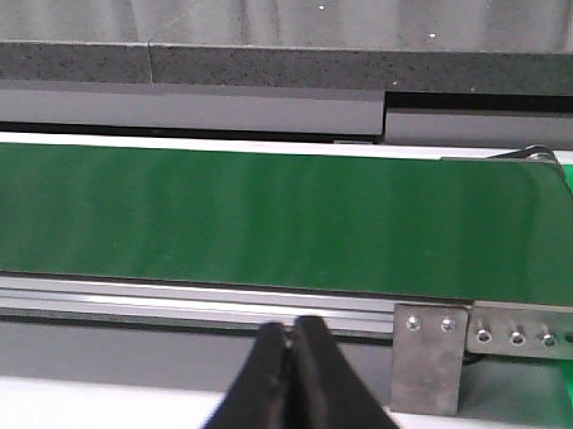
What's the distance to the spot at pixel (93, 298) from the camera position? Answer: ~12.3 inches
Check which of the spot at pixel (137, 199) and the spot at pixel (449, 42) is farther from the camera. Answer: the spot at pixel (449, 42)
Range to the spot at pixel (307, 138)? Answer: ~24.4 inches
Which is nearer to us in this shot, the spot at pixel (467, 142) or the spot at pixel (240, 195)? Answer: the spot at pixel (240, 195)
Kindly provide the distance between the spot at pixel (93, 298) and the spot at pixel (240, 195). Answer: ~4.2 inches
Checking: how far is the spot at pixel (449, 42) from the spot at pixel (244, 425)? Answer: ~21.4 inches
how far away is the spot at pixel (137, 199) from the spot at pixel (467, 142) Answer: ~13.9 inches
